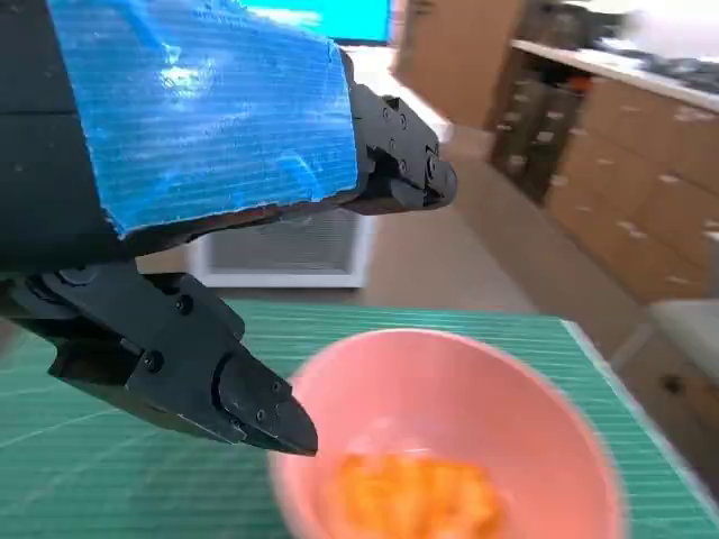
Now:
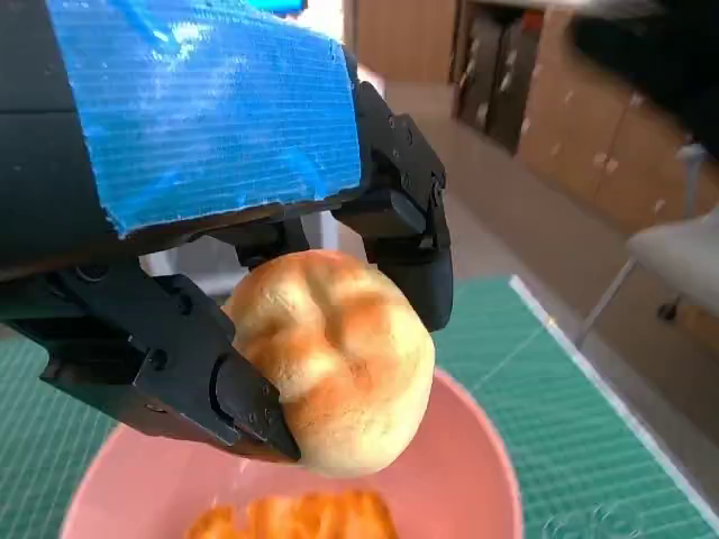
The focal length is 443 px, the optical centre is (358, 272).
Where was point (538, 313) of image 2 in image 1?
[589, 352]
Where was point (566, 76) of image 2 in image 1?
[604, 143]
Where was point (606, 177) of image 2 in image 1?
[627, 244]
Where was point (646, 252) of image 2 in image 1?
[665, 321]
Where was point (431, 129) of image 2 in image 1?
[464, 169]
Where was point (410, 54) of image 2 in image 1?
[454, 95]
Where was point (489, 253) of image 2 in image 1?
[506, 297]
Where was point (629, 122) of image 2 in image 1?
[659, 197]
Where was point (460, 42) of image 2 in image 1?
[504, 92]
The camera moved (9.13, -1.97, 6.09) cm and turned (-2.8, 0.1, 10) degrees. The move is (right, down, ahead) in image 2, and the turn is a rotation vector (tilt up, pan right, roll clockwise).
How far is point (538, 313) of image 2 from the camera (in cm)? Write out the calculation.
Match in image 1: (589, 352)
Lens distortion: small
Corrected for the turn = (589, 352) rotated by (2.8, -0.1, -10) degrees = (595, 289)
Shift in x = 595 - 538 = 57 px
Pixels from centre = 595 - 358 = 237 px
Depth = (focal length * move right - pixels from centre * move ahead) / shift = (443 * 9.13 - 237 * 6.09) / 57 = (4044.59 - 1443.33) / 57 = 2601.26 / 57 = 45.6 cm
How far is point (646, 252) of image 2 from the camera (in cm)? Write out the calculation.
Match in image 1: (665, 321)
Lens distortion: small
Corrected for the turn = (665, 321) rotated by (2.8, -0.1, -10) degrees = (665, 245)
Shift in x = 665 - 646 = 19 px
Pixels from centre = 665 - 358 = 307 px
Depth = (focal length * move right - pixels from centre * move ahead) / shift = (443 * 9.13 - 307 * 6.09) / 19 = (4044.59 - 1869.63) / 19 = 2174.96 / 19 = 114.5 cm
